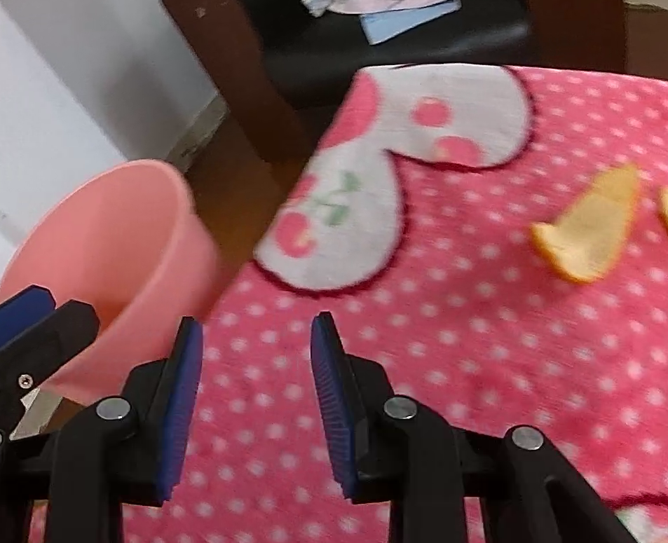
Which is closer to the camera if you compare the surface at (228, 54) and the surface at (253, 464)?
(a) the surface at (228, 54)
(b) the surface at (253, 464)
b
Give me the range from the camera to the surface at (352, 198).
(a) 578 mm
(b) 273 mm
b
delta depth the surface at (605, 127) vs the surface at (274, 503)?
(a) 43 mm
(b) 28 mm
a
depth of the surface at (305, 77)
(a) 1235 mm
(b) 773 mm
b
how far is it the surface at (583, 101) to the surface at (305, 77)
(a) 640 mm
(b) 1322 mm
a
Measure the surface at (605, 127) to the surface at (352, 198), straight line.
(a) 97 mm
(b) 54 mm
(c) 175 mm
c
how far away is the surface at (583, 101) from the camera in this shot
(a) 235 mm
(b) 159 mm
a
